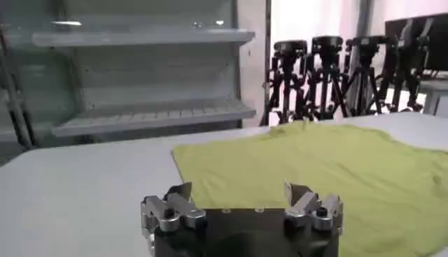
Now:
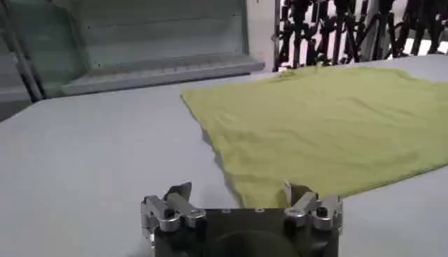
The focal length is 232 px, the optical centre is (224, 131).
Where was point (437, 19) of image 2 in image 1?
[412, 73]
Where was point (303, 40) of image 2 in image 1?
[292, 89]
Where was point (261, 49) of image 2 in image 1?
[252, 95]
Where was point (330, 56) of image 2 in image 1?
[317, 104]
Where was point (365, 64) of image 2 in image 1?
[349, 120]
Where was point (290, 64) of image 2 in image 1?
[280, 110]
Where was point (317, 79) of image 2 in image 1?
[304, 138]
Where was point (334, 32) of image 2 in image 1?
[320, 82]
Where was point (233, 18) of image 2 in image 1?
[226, 67]
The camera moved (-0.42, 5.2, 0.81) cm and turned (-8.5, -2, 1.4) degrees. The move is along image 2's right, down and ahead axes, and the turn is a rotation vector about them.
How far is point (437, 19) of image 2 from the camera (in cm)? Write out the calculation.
Match in image 1: (412, 73)
Lens distortion: small
With the camera's turn undone = (412, 73) rotated by (8.5, 2, -1.4) degrees = (434, 27)
Disparity in y = 27 - 19 = 8 px, too small to triangulate
Depth ≈ 130.3 cm
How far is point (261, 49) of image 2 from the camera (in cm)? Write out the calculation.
Match in image 1: (252, 95)
Lens distortion: small
With the camera's turn undone = (252, 95) rotated by (8.5, 2, -1.4) degrees = (260, 58)
Disparity in y = 58 - 49 = 9 px, too small to triangulate
Depth ≈ 143.1 cm
